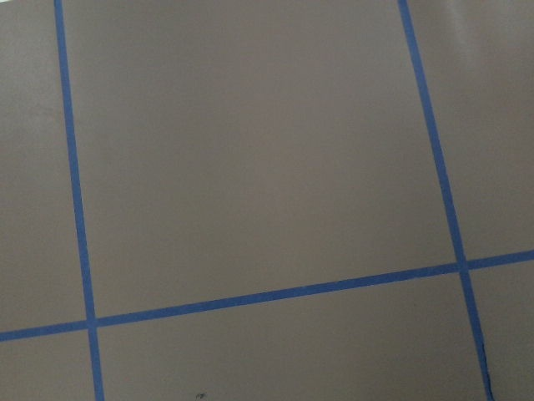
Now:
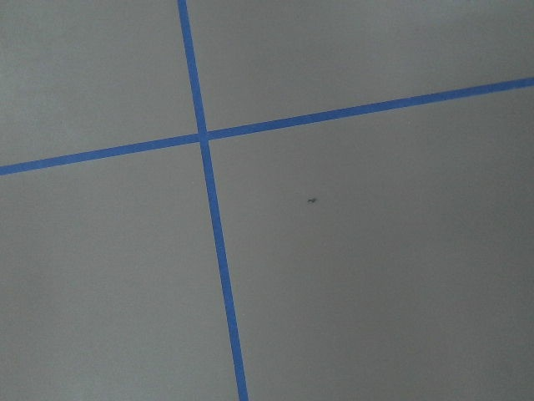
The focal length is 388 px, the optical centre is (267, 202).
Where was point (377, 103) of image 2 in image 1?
[270, 291]
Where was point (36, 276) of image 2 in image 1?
out of view
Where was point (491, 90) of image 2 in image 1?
[389, 280]
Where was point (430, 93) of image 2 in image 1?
[326, 281]
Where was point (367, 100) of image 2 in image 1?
[260, 288]
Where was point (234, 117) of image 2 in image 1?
[122, 303]
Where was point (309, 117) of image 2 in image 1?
[200, 305]
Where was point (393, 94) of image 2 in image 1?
[287, 283]
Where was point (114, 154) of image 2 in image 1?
[2, 339]
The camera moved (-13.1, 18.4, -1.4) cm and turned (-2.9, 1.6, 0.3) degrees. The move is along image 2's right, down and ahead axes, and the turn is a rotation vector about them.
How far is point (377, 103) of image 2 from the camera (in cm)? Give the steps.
Match in image 1: (270, 291)
Lens distortion: small
With the camera's turn undone = (270, 291) rotated by (2.9, -1.6, -0.3) degrees = (260, 271)
Shift in y = 271 - 103 = 168 px
Pixels from centre = 271 - 202 = 69 px
Depth = (focal length * move down - pixels from centre * move ahead) / shift = (388 * 18.4 - 69 * (-1.4)) / 168 = (7139.2 - (-96.6)) / 168 = 7235.8 / 168 = 43.1 cm
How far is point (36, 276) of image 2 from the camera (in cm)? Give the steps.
Match in image 1: out of view, so can't triangulate
Depth: about 43.3 cm
